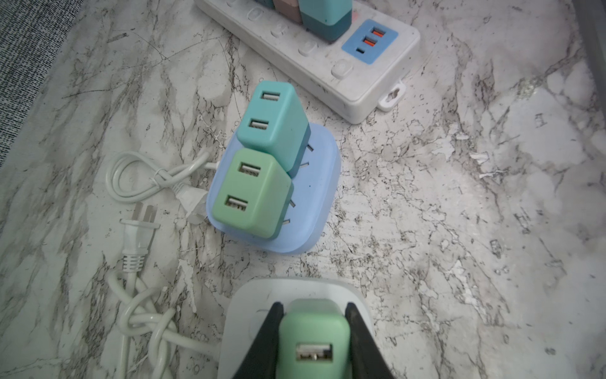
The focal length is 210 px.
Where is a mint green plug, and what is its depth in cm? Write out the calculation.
Pixel: (255, 192)
Endpoints: (241, 230), (270, 155)
Size in pixels = sqrt((270 - 241)^2 + (230 - 155)^2) = 80 px
Actual size ≈ 3.8 cm
Distance = focal length * actual size / size in pixels = 210 * 3.8 / 80 = 10.0 cm
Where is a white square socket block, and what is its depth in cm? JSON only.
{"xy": [356, 87], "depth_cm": 16.1}
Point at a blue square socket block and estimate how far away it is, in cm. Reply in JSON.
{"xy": [316, 179], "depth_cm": 14.8}
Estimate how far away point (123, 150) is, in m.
0.24
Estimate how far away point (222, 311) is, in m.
0.17
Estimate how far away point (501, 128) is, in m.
0.16
